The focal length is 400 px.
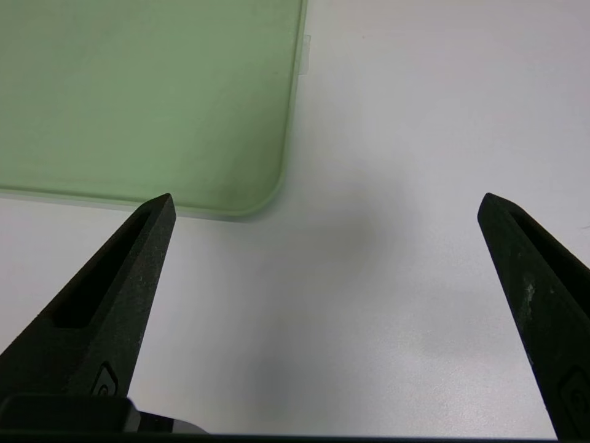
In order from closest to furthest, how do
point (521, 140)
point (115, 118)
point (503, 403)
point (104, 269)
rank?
point (104, 269) < point (503, 403) < point (521, 140) < point (115, 118)

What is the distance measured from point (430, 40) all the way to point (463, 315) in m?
0.185

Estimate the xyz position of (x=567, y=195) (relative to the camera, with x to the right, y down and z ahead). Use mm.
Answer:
(167, -16, 244)

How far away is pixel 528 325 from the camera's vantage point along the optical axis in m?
0.091

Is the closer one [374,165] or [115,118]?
[374,165]

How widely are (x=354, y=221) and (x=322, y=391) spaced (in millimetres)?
111

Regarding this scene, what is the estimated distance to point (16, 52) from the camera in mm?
339

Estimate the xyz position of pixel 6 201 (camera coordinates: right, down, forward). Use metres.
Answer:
(-0.236, -0.016, 0.321)

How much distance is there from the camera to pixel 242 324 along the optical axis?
0.885ft

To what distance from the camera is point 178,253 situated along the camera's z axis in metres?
0.286

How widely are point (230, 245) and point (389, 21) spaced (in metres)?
0.194

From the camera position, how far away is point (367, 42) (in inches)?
11.15

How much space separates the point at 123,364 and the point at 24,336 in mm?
20

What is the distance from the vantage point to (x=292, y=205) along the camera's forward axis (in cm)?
27.6

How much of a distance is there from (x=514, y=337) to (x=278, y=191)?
174 millimetres

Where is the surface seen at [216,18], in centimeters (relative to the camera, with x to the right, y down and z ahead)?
(-6.1, -15.7, 30.7)

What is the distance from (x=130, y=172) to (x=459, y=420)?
28.0cm

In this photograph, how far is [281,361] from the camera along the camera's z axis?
0.261 metres

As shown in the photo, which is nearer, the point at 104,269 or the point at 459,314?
the point at 104,269

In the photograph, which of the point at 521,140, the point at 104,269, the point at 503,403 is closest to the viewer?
the point at 104,269

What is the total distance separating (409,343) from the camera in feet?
0.815

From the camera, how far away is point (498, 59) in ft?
0.868

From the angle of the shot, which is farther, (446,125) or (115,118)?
(115,118)
